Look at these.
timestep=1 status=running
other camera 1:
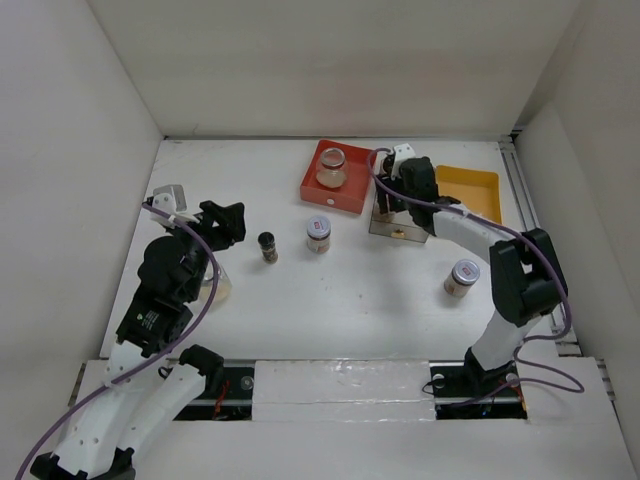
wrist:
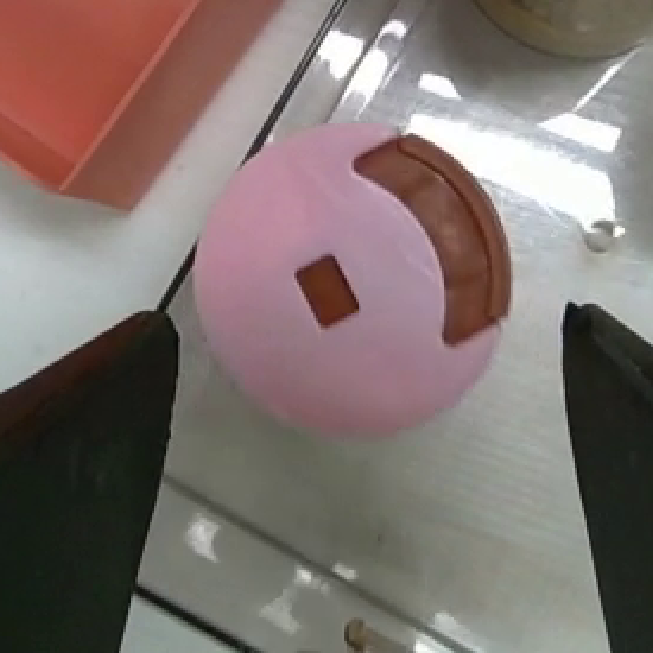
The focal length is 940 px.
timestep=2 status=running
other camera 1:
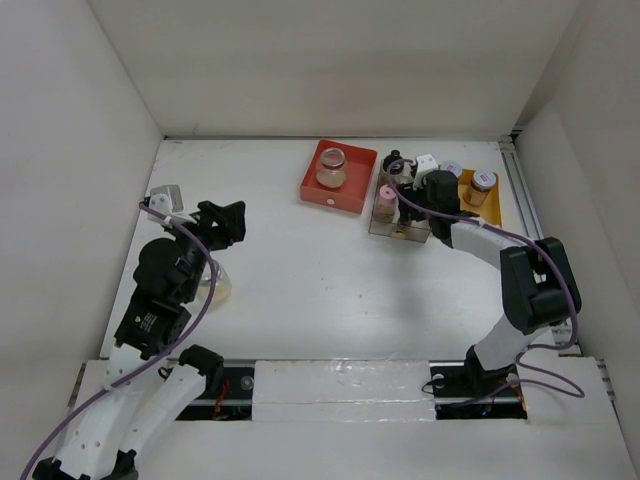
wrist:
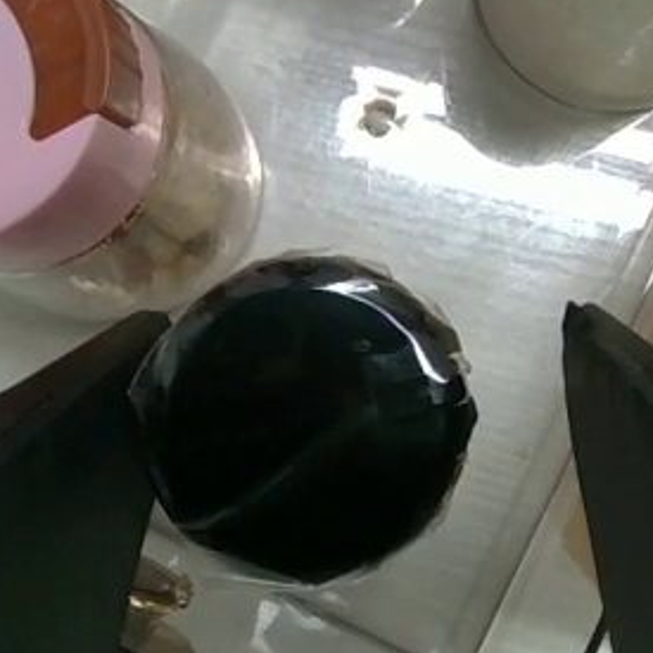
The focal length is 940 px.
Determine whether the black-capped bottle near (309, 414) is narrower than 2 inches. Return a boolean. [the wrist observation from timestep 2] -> true
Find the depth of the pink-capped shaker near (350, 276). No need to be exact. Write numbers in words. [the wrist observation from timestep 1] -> five inches
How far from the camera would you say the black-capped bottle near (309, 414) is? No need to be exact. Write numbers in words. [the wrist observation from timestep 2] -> four inches
